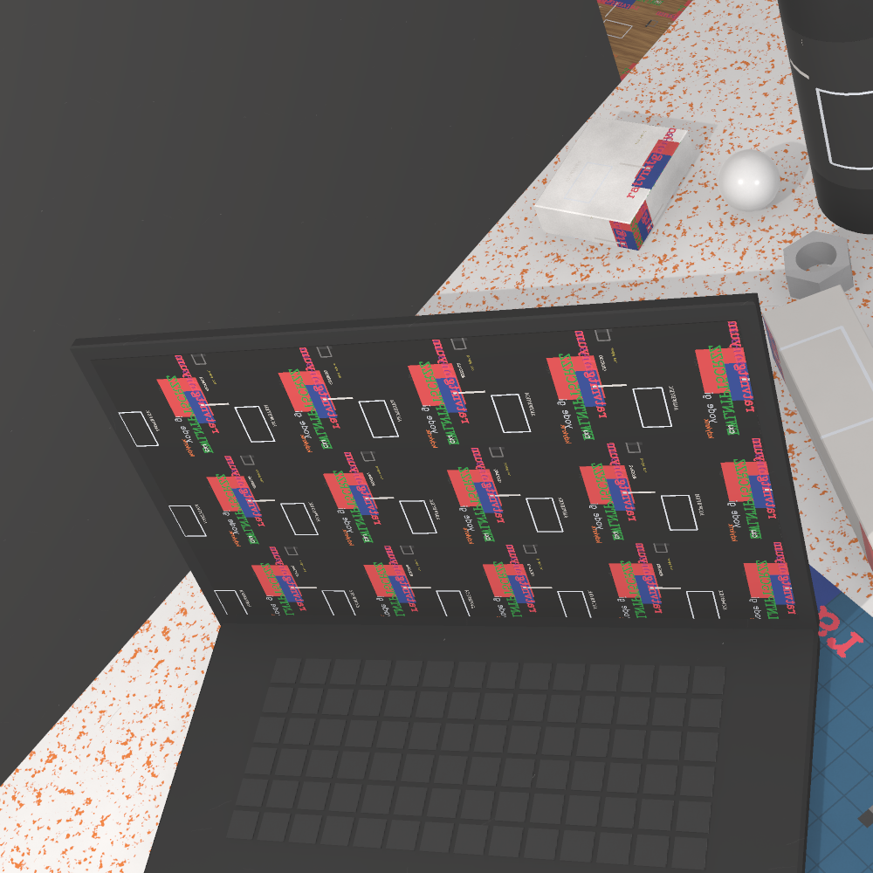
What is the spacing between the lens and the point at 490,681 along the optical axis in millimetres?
874

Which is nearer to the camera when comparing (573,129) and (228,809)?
(228,809)

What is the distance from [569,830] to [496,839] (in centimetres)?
3.9

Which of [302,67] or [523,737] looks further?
[302,67]

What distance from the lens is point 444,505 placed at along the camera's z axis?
83.6 centimetres

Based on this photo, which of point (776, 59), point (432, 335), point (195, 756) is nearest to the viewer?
point (432, 335)

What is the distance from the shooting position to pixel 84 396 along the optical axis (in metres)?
1.11

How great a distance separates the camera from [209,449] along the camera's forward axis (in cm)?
85.3

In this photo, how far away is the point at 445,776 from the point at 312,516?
157 mm

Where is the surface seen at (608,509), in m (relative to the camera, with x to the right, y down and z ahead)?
(0.087, 0.037, 0.807)

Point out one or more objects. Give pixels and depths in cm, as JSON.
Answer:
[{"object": "nut", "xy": [815, 255], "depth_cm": 99.0}, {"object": "ball", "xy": [748, 180], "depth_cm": 101.3}]

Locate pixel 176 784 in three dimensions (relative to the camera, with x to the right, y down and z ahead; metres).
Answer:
(-0.147, 0.197, 0.901)

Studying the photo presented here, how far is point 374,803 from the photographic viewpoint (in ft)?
2.79

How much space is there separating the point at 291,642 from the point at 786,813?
12.11 inches

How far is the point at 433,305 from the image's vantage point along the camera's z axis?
3.562 feet

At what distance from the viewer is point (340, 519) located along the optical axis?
2.840 ft

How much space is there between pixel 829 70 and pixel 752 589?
30.4cm

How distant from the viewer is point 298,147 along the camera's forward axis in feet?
3.85
